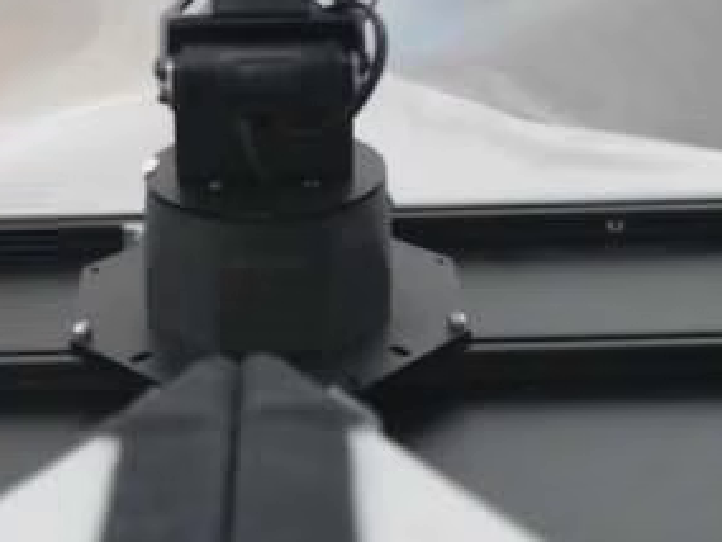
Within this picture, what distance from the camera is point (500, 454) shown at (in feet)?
2.500

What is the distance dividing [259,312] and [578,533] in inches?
7.58

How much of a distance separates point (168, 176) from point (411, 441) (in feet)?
0.586

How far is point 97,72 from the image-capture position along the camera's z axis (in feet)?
3.440

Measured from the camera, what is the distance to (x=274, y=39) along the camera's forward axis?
0.734 m

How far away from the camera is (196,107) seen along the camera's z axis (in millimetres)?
747

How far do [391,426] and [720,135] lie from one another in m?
0.407

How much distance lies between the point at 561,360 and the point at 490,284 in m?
0.115

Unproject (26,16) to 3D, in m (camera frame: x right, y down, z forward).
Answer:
(-0.210, -0.160, 1.019)

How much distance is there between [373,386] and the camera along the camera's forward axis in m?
0.780

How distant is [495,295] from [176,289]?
0.677 feet

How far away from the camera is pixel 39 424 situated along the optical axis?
789 millimetres

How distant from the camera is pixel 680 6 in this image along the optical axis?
3.463 feet

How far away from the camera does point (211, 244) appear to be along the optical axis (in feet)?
2.553

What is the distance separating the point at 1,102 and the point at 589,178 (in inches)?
15.00

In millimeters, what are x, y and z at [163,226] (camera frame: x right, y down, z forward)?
(-97, -22, 797)

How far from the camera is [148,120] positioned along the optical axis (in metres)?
1.072

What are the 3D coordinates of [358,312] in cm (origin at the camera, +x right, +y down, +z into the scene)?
(-0.1, 2.1, 80.6)
